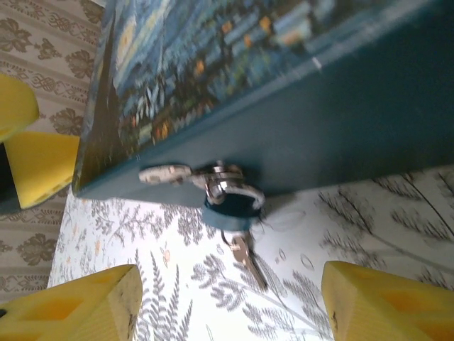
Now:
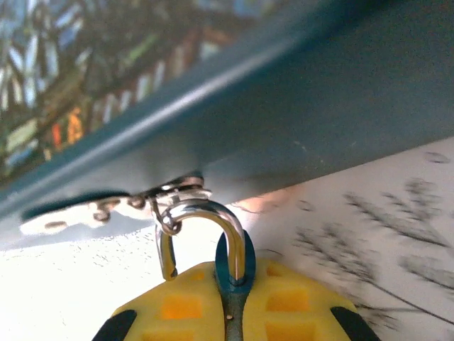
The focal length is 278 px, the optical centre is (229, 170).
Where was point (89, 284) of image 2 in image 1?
[174, 240]
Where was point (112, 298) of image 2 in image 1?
[188, 250]
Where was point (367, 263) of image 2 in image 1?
[366, 216]
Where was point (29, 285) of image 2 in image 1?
[136, 242]
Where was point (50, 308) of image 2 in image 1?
[148, 258]
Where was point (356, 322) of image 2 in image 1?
on the gripper
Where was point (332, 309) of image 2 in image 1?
on the gripper
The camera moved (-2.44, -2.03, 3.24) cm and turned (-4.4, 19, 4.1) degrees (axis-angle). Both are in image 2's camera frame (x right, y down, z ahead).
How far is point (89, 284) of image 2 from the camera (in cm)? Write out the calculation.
Same point in image 1: (174, 240)
Lens distortion: small
With the camera's turn undone = (174, 240) rotated by (4.4, -19, -4.1) degrees = (75, 233)
Disparity in y = 233 - 284 = -51 px
Pixels from centre = 233 - 170 = 63 px
Depth = (focal length * move down - pixels from centre * move ahead) / disparity = (278 * (-2.03) - 63 * 3.24) / (-51) = (-564.34 - 204.12) / (-51) = -768.46 / (-51) = 15.1 cm
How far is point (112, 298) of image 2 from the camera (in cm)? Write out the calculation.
Same point in image 1: (188, 250)
Lens distortion: small
With the camera's turn undone = (188, 250) rotated by (4.4, -19, -4.1) degrees = (93, 241)
Disparity in y = 241 - 298 = -57 px
Pixels from centre = 241 - 170 = 71 px
Depth = (focal length * move down - pixels from centre * move ahead) / disparity = (278 * (-2.03) - 71 * 3.24) / (-57) = (-564.34 - 230.04) / (-57) = -794.38 / (-57) = 13.9 cm
